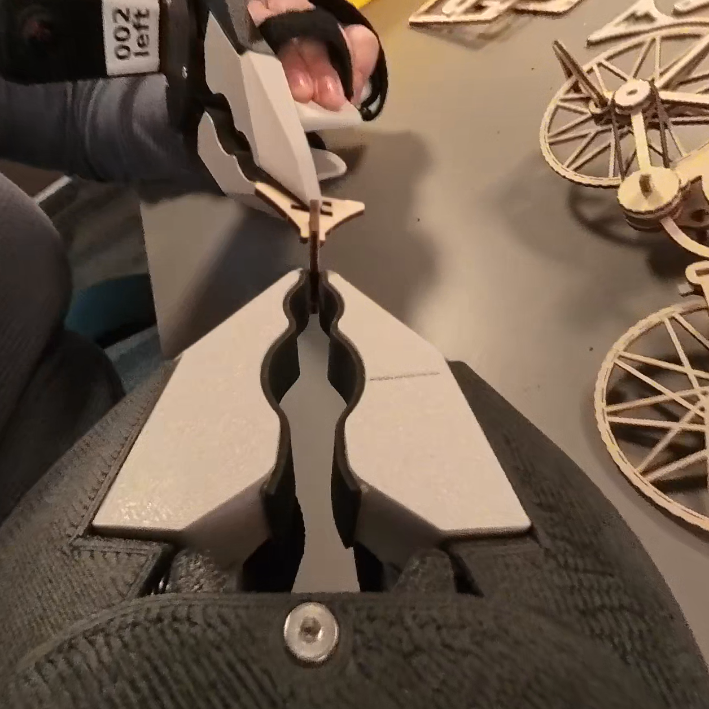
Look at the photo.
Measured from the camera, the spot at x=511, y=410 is 8.8cm away.
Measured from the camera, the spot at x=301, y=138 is 15.4cm away.
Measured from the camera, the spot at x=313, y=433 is 19.0cm away.
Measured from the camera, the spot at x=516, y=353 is 17.5cm away.
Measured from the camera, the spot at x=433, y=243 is 21.5cm away.
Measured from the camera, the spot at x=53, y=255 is 27.5cm away.
